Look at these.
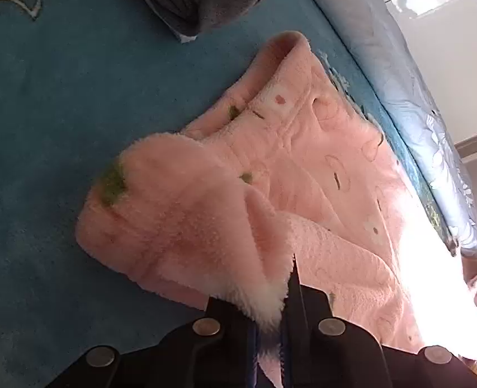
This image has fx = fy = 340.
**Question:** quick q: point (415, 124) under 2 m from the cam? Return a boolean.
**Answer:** true

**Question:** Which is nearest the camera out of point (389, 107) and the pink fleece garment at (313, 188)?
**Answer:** the pink fleece garment at (313, 188)

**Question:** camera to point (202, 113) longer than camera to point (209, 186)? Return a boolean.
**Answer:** true

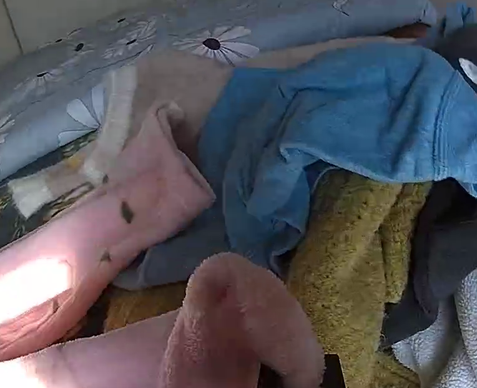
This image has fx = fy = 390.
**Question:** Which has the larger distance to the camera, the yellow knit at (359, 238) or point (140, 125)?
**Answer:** Point (140, 125) is farther.

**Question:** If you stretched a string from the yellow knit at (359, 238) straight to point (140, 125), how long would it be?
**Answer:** Around 0.352 m, point to point.

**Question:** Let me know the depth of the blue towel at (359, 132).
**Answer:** About 0.157 m from the camera.

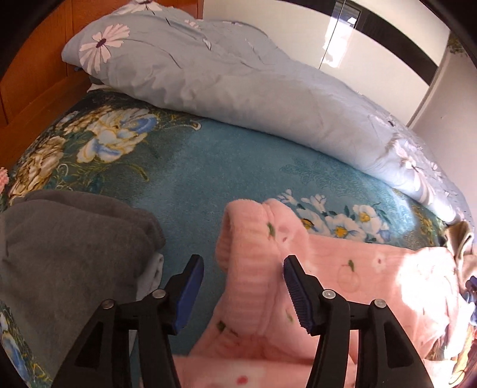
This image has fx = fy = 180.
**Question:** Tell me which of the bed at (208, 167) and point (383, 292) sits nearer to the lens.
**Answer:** The closer one is point (383, 292).

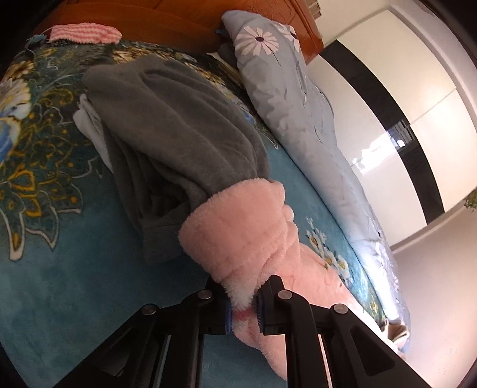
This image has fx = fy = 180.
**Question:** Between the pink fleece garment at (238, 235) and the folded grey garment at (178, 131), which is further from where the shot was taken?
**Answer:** The folded grey garment, by depth.

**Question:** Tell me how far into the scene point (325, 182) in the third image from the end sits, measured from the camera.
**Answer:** I'd say 0.190 m.

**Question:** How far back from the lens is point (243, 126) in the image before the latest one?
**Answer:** 0.347 m from the camera.

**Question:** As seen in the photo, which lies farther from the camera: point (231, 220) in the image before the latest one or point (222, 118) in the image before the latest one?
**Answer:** The farther one is point (222, 118) in the image before the latest one.

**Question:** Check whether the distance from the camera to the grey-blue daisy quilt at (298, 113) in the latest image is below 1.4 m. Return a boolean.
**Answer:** true

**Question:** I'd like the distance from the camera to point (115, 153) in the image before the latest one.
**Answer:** Estimated at 0.263 m.

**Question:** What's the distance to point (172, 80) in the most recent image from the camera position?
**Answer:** It's 0.153 m away.

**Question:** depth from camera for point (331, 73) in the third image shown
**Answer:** About 1.048 m.

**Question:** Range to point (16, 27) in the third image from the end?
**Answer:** Roughly 1.445 m.

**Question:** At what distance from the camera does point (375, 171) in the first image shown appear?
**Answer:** Maybe 0.389 m.

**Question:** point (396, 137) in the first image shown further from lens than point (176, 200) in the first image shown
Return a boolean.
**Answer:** true

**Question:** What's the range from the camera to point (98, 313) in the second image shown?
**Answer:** Looks like 0.275 m.

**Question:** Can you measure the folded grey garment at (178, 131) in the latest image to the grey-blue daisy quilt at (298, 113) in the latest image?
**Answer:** Around 0.575 m.

